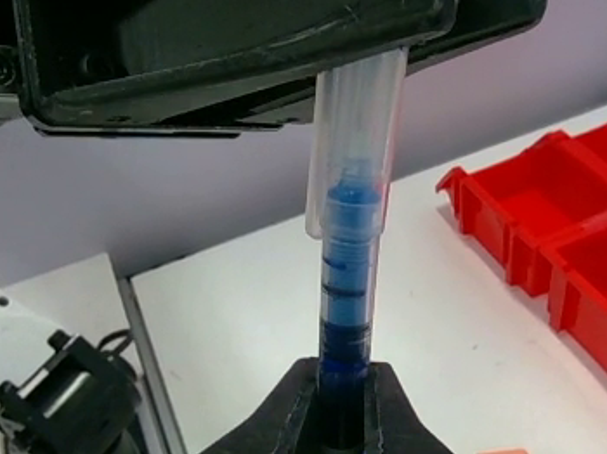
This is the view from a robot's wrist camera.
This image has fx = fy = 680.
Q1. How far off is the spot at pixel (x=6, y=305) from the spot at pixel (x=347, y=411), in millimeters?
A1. roughly 383 millimeters

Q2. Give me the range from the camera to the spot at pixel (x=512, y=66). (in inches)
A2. roughly 32.9 inches

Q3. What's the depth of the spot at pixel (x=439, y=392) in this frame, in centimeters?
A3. roughly 55.9 centimeters

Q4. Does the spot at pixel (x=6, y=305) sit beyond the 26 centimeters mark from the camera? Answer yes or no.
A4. yes

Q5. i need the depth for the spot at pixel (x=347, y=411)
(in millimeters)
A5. roughly 130 millimeters

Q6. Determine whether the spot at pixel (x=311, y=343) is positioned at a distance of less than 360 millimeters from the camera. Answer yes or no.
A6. no

